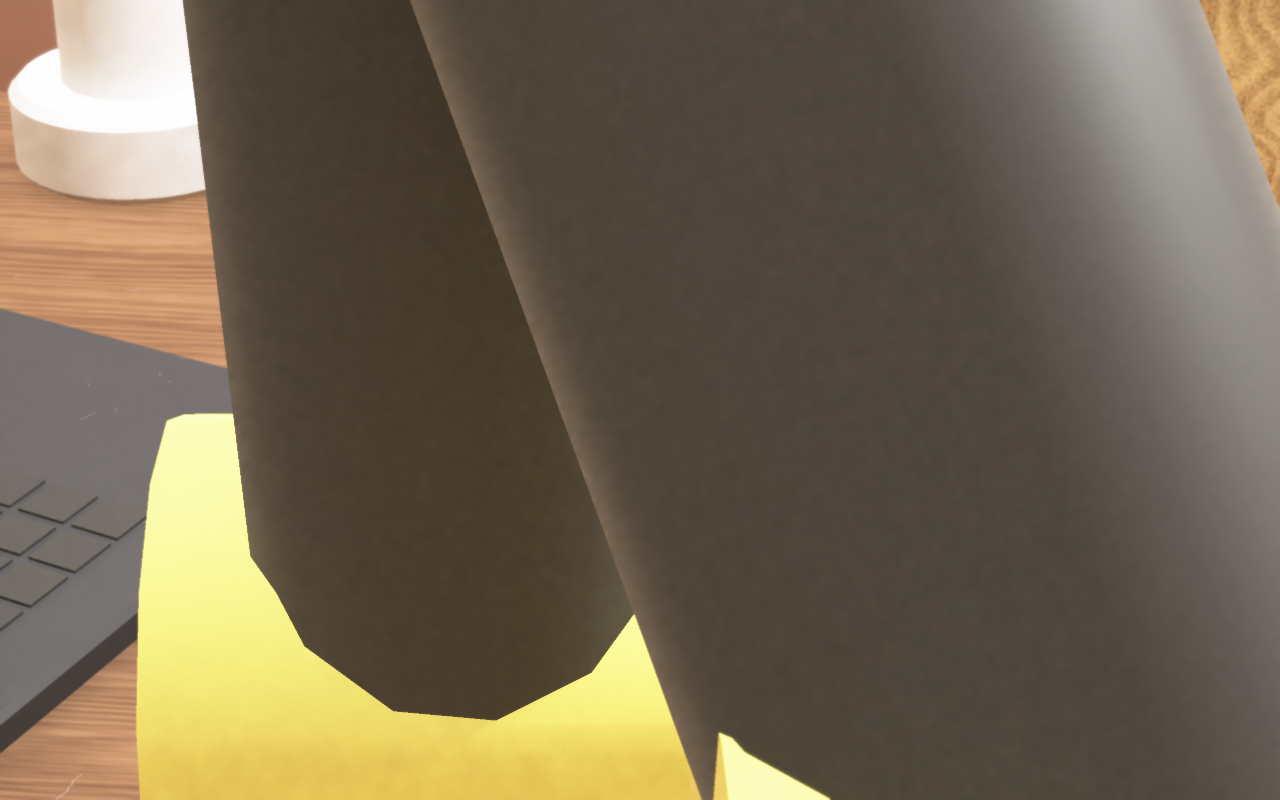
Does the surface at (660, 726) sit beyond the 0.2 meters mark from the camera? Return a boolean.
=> true
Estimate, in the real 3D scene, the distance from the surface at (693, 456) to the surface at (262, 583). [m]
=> 0.191
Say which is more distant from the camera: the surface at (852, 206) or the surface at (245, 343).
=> surface at (245, 343)
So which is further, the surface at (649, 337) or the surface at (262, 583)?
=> surface at (262, 583)
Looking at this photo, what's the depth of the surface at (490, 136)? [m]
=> 0.241
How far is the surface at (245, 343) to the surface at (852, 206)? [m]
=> 0.170
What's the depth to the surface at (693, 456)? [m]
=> 0.226
